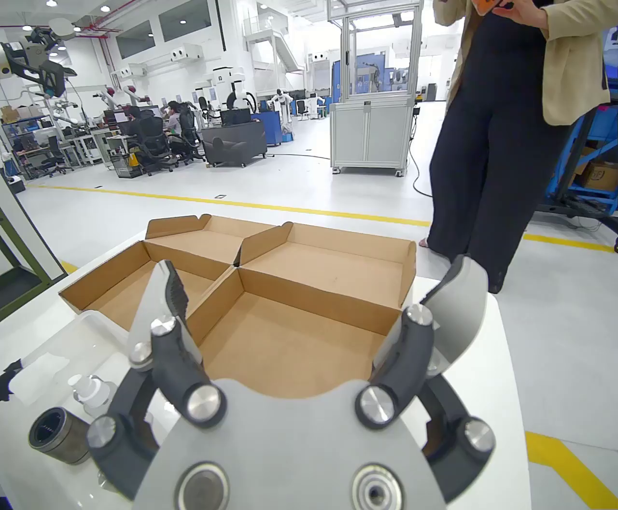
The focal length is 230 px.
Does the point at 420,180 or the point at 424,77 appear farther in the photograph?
the point at 424,77

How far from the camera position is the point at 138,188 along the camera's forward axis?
3.223 meters

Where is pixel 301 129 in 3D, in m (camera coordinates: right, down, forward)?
(0.066, -2.839, 5.430)

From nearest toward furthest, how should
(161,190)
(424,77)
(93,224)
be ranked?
1. (93,224)
2. (161,190)
3. (424,77)

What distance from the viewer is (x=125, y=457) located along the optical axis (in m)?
0.057

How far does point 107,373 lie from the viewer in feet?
1.241

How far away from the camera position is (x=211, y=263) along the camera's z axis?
51.2 cm

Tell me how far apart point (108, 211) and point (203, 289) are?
291.5cm

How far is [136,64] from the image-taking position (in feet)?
19.331

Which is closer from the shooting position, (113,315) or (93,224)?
(113,315)

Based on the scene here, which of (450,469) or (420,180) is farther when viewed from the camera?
(420,180)

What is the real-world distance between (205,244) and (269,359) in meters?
0.359

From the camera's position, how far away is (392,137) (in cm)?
245.8

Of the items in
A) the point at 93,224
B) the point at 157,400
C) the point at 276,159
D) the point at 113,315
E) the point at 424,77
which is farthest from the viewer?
the point at 424,77

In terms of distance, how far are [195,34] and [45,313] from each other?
7.699 m

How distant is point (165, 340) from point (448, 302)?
0.339 feet

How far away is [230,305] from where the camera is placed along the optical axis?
1.533 feet

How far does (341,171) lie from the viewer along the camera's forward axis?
300.4cm

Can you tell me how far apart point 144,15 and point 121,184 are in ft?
17.985

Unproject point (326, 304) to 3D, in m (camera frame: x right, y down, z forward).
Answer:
(0.050, 0.102, 0.417)

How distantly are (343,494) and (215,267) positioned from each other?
20.10 inches

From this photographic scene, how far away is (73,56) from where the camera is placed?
5222mm

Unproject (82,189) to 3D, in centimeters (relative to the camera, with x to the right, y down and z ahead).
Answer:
(-343.6, -94.9, 353.3)
